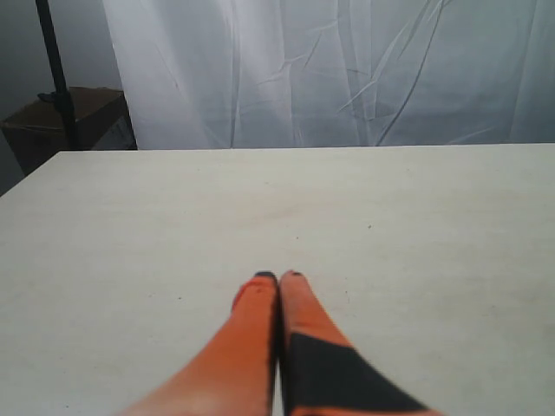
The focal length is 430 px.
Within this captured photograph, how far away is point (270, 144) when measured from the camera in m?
0.84

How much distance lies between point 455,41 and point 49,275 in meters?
0.70

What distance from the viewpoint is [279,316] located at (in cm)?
10.0

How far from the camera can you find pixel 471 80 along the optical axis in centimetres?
76.8

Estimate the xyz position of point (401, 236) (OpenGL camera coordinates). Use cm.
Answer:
(13.7, -5.2, -47.0)

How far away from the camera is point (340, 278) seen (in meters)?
0.41

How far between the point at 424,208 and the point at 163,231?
0.31 metres

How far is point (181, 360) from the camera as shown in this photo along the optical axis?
0.33 metres

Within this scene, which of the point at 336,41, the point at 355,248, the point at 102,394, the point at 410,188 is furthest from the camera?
the point at 336,41

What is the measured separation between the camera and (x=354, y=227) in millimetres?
486

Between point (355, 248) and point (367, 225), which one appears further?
point (367, 225)

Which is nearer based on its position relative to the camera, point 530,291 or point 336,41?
point 530,291

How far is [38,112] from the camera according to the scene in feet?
2.83

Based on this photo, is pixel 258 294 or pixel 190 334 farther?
pixel 190 334

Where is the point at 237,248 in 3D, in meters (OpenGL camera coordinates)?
(-0.043, -0.064, -0.459)

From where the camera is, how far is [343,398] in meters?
0.06

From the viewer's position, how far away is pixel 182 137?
2.708 ft

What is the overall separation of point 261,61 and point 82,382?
0.59 m

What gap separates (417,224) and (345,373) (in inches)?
17.48

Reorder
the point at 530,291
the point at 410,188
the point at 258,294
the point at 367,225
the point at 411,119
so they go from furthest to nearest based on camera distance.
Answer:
the point at 411,119, the point at 410,188, the point at 367,225, the point at 530,291, the point at 258,294

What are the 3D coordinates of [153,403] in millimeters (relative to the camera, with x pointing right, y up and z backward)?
(-17, -30, -60)

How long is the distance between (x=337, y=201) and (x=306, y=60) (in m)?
0.34

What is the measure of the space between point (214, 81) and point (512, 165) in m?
0.51
